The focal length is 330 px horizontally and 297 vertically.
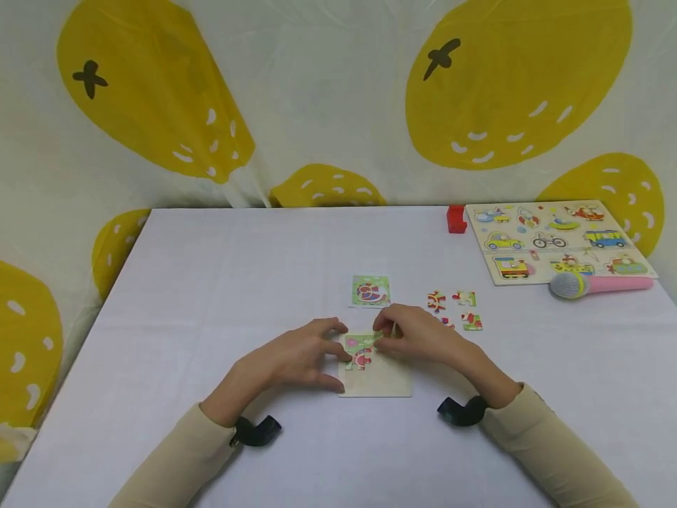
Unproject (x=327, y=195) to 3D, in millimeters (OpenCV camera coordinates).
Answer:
(-23, -145, 740)

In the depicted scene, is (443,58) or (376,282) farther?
(376,282)

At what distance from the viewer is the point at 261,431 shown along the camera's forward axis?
43.5 centimetres

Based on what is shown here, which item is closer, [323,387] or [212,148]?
[323,387]

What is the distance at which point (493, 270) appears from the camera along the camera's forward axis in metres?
0.60

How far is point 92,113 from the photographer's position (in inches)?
22.29

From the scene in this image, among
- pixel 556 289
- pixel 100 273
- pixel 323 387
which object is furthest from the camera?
pixel 100 273

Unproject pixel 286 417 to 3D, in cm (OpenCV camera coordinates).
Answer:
(-7.5, 26.0, 47.7)

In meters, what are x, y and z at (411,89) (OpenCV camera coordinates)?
(0.112, -0.281, 0.505)

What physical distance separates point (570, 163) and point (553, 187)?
0.07m

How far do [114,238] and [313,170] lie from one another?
0.42 meters

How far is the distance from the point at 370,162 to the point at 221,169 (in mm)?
295

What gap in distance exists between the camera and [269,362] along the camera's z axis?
0.42 metres

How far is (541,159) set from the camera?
0.63 m

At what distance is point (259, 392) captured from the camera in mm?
420

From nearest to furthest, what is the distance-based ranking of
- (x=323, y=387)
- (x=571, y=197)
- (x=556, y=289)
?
(x=323, y=387)
(x=556, y=289)
(x=571, y=197)

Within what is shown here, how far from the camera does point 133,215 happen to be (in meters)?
0.71

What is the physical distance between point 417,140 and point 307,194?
0.26 meters

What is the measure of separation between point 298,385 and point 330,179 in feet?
1.46

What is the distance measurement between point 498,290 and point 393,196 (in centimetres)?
29.6

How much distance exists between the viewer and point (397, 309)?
1.589 feet

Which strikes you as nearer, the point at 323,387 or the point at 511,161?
the point at 323,387

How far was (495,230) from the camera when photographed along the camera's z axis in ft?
2.18
